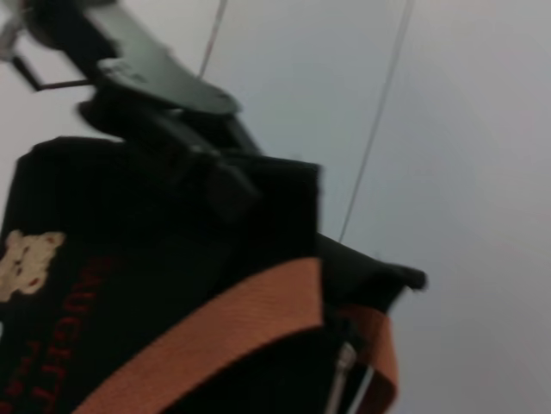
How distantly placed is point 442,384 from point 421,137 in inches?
10.24

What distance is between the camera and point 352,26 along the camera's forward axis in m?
0.692

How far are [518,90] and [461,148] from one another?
0.258 feet

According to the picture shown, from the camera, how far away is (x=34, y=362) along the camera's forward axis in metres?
0.163

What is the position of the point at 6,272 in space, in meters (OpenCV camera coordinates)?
(-0.096, 0.023, 0.184)

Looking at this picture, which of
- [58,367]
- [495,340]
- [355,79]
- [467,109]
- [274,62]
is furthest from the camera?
[274,62]

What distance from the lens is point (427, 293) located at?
530 millimetres

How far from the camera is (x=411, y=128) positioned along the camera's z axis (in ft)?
1.951

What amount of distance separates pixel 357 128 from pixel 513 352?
12.10 inches

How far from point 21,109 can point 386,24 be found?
509mm

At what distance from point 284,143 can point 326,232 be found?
152mm

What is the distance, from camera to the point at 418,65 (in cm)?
61.3

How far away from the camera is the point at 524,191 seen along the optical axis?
0.501 metres

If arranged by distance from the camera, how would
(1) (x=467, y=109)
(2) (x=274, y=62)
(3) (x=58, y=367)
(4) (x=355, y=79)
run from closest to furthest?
(3) (x=58, y=367) < (1) (x=467, y=109) < (4) (x=355, y=79) < (2) (x=274, y=62)

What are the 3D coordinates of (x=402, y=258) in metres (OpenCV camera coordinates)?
(0.129, 0.053, 0.558)

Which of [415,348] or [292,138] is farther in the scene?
[292,138]

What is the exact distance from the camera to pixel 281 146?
0.712 meters

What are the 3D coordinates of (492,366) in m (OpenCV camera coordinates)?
(0.190, 0.143, 0.474)

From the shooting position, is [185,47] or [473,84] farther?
[185,47]

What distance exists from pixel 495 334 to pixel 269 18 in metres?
0.559

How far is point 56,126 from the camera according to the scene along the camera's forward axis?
76.9 centimetres

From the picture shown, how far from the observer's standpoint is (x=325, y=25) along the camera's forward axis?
2.374 ft

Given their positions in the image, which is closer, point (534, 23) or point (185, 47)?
point (534, 23)
